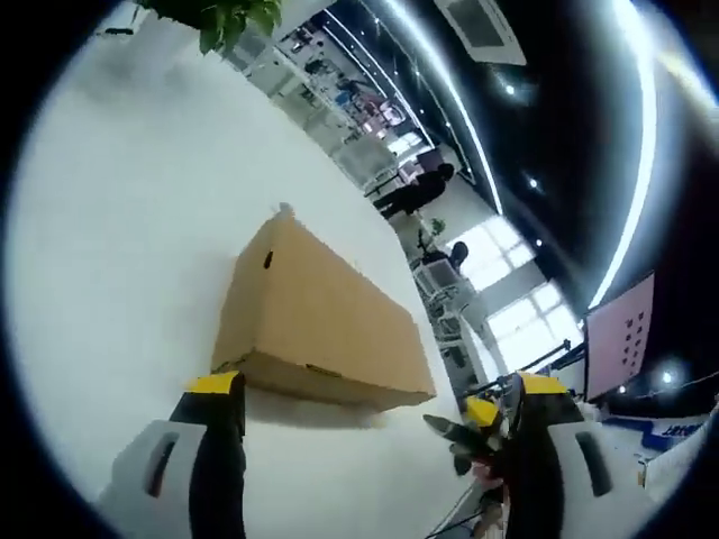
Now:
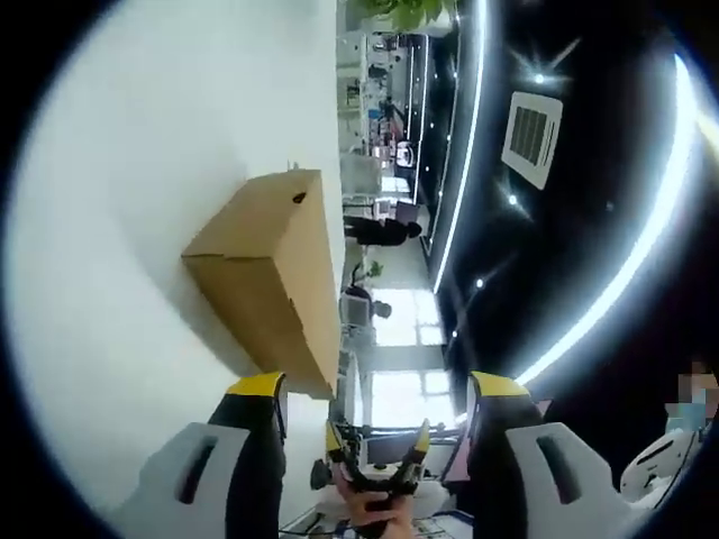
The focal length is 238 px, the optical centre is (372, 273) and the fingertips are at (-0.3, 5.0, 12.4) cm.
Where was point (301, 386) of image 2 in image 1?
[390, 404]
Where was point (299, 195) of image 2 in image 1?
[267, 258]
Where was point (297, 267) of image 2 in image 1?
[302, 326]
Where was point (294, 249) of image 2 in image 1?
[287, 313]
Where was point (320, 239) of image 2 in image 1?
[330, 267]
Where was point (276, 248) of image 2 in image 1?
[259, 335]
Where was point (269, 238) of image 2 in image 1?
[252, 326]
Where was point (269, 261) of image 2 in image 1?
[257, 352]
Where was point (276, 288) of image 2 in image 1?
[288, 362]
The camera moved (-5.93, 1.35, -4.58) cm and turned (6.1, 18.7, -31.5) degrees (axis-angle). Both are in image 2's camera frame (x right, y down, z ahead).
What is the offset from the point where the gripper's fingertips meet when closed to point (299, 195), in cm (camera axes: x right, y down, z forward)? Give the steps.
Same point in image 1: (267, 258)
Lens distortion: small
With the camera's turn undone = (267, 258) rotated by (-6.1, -18.7, 31.5) degrees = (185, 195)
Disparity in x = 185 − 299 = -114 px
Pixels from centre = 185 − 372 = -187 px
Depth = (focal length × move right − pixels from centre × move ahead) ÷ disparity = (238 × (-5.93) − (-187) × (-4.58)) ÷ (-114) = (-1411.34 − 856.46) ÷ (-114) = -2267.8 ÷ (-114) = 19.9 cm
Right of the camera ≈ -6.6 cm
Down from the camera ≈ -7.0 cm
Offset = (right, down, depth) − fingertips = (-6.6, -7.0, 19.9) − (-0.3, 5.0, 12.4) = (-6.3, -12.0, 7.5) cm
Would the fingertips close on that exact spot? no
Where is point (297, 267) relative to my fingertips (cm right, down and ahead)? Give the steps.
Same point in image 1: (302, 326)
Lens distortion: small
With the camera's turn undone = (302, 326) rotated by (-6.1, -18.7, 31.5) degrees = (175, 286)
Disparity in x = 175 − 297 = -122 px
Pixels from centre = 175 − 372 = -197 px
Depth = (focal length × move right − pixels from centre × move ahead) ÷ disparity = (238 × (-5.93) − (-197) × (-4.58)) ÷ (-122) = (-1411.34 − 902.26) ÷ (-122) = -2313.6 ÷ (-122) = 19.0 cm
Right of the camera ≈ -6.2 cm
Down from the camera ≈ -0.5 cm
Offset = (right, down, depth) − fingertips = (-6.2, -0.5, 19.0) − (-0.3, 5.0, 12.4) = (-5.9, -5.5, 6.6) cm
Would the fingertips close on that exact spot? no
